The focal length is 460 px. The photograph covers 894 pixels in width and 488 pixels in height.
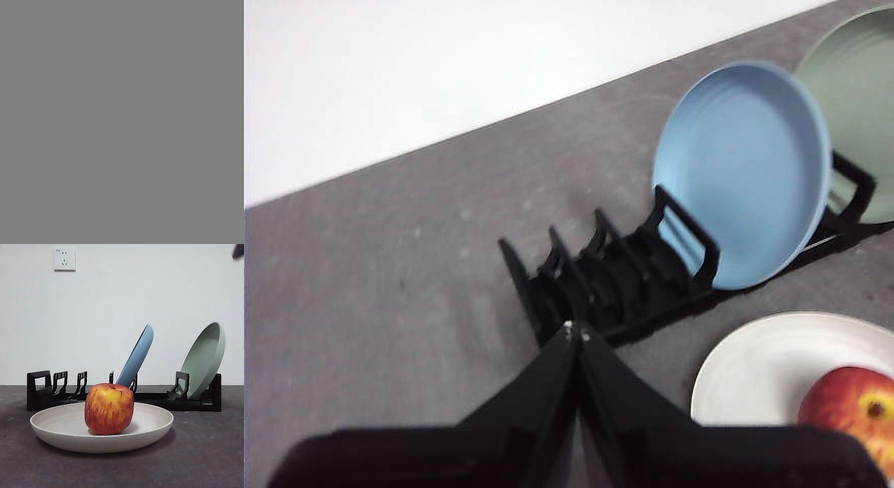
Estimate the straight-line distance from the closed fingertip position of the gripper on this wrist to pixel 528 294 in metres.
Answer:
0.28

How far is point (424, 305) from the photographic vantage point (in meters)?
0.50

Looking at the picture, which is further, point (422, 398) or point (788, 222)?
point (422, 398)

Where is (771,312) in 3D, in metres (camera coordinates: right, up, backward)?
(0.180, -0.063, -0.431)

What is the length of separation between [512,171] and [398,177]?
175 millimetres

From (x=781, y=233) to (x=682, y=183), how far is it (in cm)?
13.3

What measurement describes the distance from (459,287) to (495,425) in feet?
1.48

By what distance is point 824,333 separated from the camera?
39.8cm

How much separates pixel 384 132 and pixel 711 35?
0.56m

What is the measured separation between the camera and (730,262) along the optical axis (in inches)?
16.84

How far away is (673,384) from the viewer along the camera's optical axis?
39.7 cm

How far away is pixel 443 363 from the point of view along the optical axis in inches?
17.60

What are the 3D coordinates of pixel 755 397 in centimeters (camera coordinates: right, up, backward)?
(14.3, -12.1, -36.9)

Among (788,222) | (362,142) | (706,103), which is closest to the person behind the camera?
(788,222)

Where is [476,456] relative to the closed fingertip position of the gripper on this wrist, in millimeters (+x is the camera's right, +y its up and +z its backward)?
(-11, 3, 80)

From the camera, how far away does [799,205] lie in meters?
0.37

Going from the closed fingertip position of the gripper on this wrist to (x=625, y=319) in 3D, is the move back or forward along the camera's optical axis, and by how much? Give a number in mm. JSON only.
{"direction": "forward", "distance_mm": 285}

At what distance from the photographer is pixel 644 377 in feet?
1.33

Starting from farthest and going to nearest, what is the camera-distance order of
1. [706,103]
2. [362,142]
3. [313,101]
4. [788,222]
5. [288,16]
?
1. [362,142]
2. [313,101]
3. [288,16]
4. [706,103]
5. [788,222]

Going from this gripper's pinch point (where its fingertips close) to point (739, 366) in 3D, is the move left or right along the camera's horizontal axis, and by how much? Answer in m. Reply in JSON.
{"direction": "right", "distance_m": 0.136}

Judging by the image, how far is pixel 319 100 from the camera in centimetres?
64.2

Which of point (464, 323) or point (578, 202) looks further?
point (578, 202)

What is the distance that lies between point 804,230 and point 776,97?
0.12 m

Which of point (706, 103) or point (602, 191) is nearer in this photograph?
point (706, 103)

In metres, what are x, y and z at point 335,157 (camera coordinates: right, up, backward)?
(-0.363, 0.131, -0.700)

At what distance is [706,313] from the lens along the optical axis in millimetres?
441

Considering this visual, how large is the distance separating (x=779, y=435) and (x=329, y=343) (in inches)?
20.63
